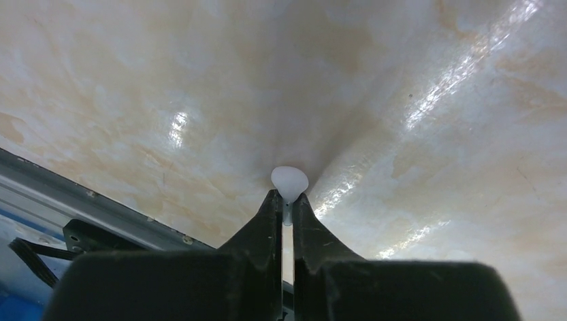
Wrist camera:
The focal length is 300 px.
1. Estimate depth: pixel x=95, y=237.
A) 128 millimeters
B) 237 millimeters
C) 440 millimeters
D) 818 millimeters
B)
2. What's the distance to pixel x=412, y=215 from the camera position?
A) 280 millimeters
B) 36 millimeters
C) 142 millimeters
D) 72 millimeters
C)
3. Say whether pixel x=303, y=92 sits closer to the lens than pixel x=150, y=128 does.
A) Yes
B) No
A)
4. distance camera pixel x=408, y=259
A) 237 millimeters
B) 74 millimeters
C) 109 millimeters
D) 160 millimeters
D)
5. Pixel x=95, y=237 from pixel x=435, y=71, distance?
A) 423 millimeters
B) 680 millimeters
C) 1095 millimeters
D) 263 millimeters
D)
